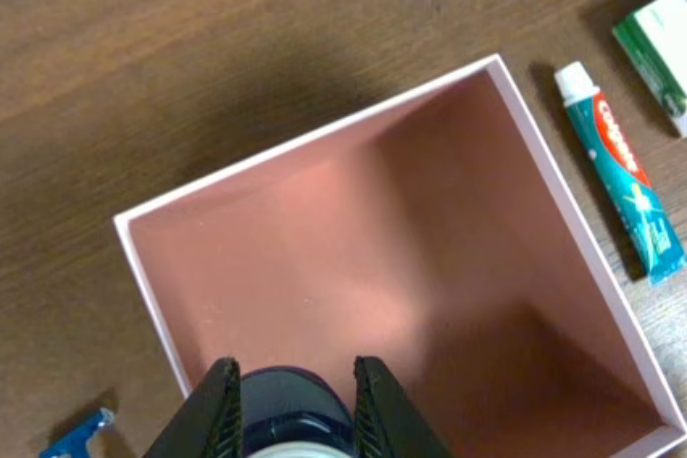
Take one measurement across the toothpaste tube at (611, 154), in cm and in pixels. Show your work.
Physical size: about 14.3 cm
Endpoints: (569, 67), (670, 274)
Size in the image = sqrt((670 - 569)^2 + (274 - 67)^2) = 230 px
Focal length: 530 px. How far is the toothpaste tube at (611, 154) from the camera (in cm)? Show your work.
Depth = focal length * physical size / size in the image = 530 * 14.3 / 230 = 33.0 cm
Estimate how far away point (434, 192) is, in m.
0.328
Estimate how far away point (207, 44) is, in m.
0.335
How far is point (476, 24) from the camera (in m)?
0.347
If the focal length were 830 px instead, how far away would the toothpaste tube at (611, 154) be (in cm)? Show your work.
Depth = focal length * physical size / size in the image = 830 * 14.3 / 230 = 51.6 cm
